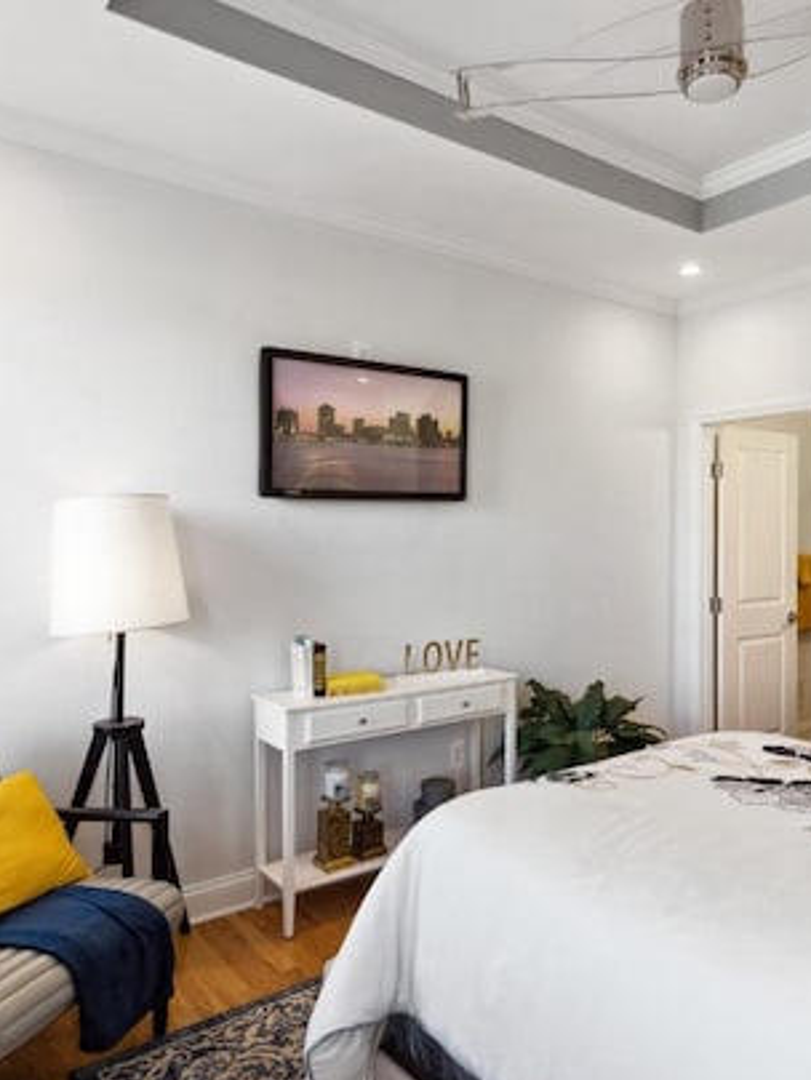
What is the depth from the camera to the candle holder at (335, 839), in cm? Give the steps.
Edges: (333, 799), (333, 870)
Actual size across the line of sight ≈ 26.7 cm
Apparent size = 870 - 799 = 71 px
Focal length ≈ 830 px
Distance = focal length * actual size / apparent size = 830 * 26.7 / 71 = 312.1 cm
